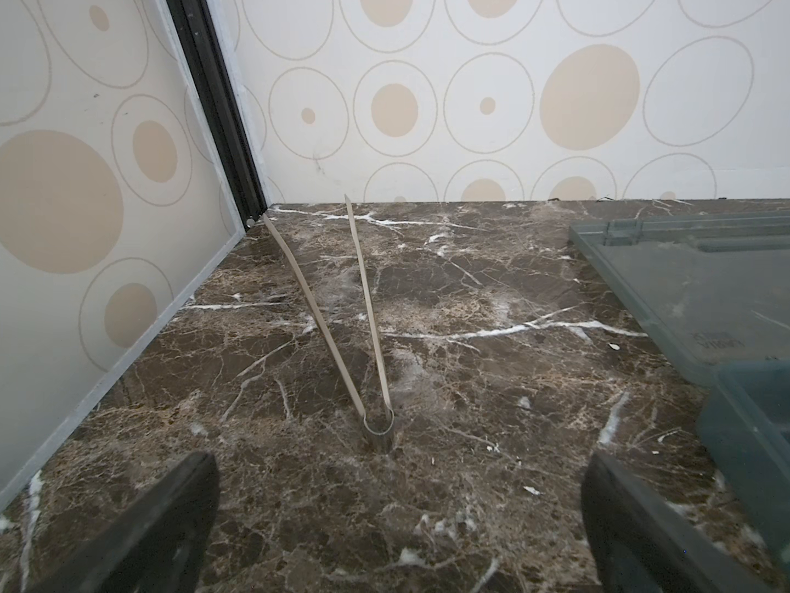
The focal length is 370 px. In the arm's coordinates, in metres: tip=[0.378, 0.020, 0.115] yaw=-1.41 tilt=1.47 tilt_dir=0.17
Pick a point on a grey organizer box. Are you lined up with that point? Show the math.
Grey organizer box: pixel (738, 287)
Going straight down, the gripper lands: below the picture
Error right in the picture ≈ 0.268 m
Error up in the picture ≈ 0.186 m
Picture right, in the arm's axes = (cos(yaw), sin(yaw)) = (cos(-1.41), sin(-1.41)) = (0.160, -0.987)
Picture up, in the arm's axes = (-sin(yaw), cos(yaw)) = (0.987, 0.160)
Move = error right × picture right + error up × picture up = 0.268 × (0.160, -0.987) + 0.186 × (0.987, 0.160) = (0.226, -0.235) m
Goal = tip + move = (0.378, 0.020) + (0.226, -0.235) = (0.604, -0.215) m
Length of the move = √(0.226² + (-0.235)²) = 0.326 m
Lined up (within 0.02 m)? 0.326 ≥ 0.02, so no
